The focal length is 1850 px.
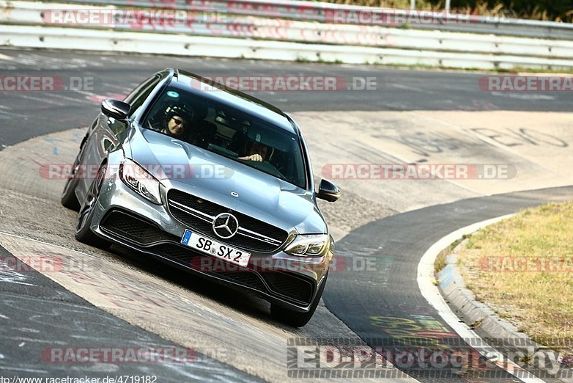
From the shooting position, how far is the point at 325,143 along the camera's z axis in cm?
3563

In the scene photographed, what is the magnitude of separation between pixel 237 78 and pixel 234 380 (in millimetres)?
32479

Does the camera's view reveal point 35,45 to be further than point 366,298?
Yes

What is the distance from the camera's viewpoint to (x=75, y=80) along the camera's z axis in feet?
120

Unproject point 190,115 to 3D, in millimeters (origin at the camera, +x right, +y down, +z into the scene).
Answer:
(-909, -715, 17452)

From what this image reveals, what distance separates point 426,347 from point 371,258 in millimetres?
7193

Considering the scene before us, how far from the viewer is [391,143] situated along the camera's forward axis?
3766 cm

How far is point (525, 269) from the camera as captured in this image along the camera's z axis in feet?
73.2

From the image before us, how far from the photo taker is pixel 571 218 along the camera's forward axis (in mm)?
28285

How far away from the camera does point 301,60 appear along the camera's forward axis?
2003 inches

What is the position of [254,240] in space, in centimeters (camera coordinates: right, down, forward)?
(-26, 39, 1482)

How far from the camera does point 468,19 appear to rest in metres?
55.4

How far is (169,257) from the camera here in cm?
1466

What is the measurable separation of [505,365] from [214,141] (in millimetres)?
3384

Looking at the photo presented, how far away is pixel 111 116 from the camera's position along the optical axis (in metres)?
17.1

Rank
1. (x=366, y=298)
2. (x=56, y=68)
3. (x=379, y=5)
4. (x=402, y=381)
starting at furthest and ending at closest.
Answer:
(x=379, y=5) → (x=56, y=68) → (x=366, y=298) → (x=402, y=381)

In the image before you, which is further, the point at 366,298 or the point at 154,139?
the point at 366,298

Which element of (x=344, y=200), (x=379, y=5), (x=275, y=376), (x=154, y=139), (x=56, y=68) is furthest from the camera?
(x=379, y=5)

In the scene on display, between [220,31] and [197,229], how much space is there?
1376 inches

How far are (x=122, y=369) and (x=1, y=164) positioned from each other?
13.0 m

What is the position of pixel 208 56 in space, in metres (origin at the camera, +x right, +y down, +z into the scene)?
(-2.01, -3.46, 47.62)

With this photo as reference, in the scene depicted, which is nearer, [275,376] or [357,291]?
[275,376]

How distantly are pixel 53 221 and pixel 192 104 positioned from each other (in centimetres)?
173
